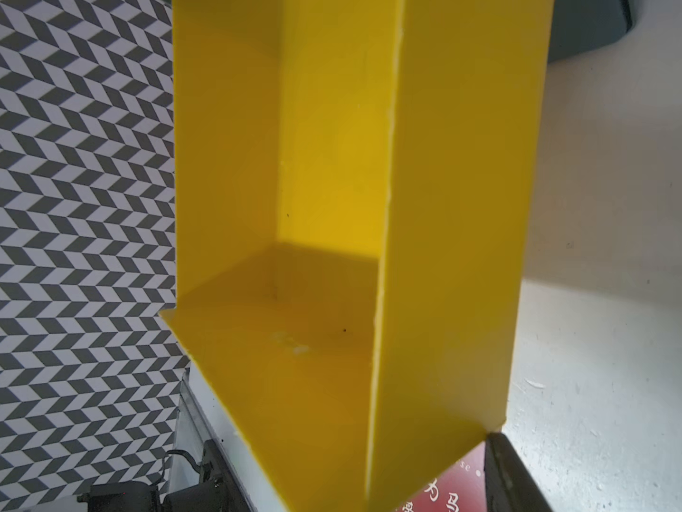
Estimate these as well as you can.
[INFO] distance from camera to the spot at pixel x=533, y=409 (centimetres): 14.6
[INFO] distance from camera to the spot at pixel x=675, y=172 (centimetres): 11.0
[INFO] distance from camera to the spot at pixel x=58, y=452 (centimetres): 61.7
